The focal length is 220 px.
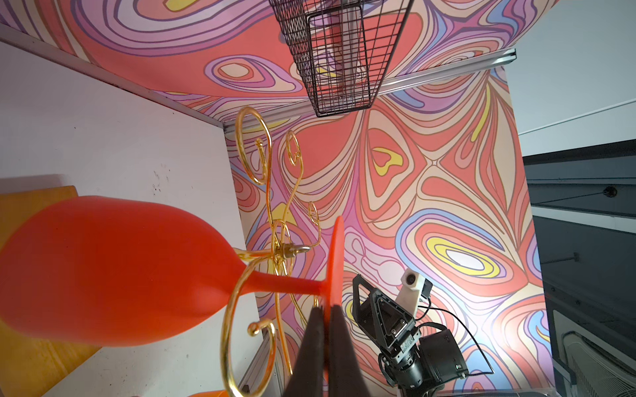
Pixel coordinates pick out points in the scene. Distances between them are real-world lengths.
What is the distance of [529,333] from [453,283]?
0.28m

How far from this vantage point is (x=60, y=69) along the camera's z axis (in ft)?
1.09

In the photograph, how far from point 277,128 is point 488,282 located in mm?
857

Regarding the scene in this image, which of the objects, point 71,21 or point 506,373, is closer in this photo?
point 71,21

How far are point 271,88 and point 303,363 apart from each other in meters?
0.68

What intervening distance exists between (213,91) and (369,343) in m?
0.90

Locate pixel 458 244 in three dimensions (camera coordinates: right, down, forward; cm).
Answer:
(45.4, 15.1, 72.7)

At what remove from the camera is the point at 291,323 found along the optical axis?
2.704 ft

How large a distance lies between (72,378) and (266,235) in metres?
0.56

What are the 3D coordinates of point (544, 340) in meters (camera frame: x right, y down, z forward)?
(0.721, 0.439, 0.713)

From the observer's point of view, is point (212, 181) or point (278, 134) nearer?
point (212, 181)

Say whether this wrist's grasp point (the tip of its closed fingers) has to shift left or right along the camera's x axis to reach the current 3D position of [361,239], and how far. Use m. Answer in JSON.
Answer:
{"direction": "right", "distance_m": 0.144}

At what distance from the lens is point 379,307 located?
0.36 meters

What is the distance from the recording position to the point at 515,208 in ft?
2.29

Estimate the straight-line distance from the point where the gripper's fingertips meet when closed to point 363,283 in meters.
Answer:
0.34

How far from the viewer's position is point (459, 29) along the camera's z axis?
54.7 cm

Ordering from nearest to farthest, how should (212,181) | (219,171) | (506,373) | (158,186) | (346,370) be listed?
(346,370), (158,186), (212,181), (219,171), (506,373)

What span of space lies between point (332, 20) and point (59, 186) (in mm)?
501

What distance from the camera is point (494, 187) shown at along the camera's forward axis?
0.70 m

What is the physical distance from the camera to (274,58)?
0.51 meters

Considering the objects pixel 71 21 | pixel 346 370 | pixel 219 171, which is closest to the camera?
pixel 346 370

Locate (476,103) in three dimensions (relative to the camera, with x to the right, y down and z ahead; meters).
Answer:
(0.501, -0.275, 0.710)

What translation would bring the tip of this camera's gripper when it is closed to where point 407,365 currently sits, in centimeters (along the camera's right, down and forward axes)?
(15.2, 22.4, 28.9)

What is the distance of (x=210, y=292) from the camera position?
118 millimetres

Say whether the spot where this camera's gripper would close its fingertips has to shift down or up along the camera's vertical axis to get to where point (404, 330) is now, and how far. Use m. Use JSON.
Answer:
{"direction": "down", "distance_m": 0.151}

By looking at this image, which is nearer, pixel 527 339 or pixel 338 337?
pixel 338 337

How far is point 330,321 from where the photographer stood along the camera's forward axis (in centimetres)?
8.2
